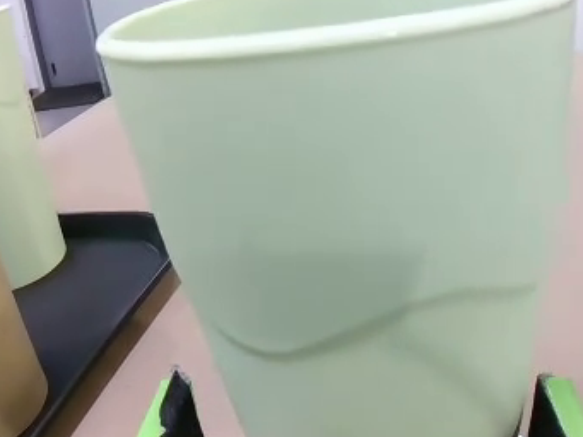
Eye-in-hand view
A straight line from pixel (293,60) to the mint green cup at pixel (351,256) would be 2.7 cm long.
The distance from the camera to the mint green cup at pixel (351,256) is 7.8 cm.
Measured from the camera, pixel (158,328) is 29.5 cm away.
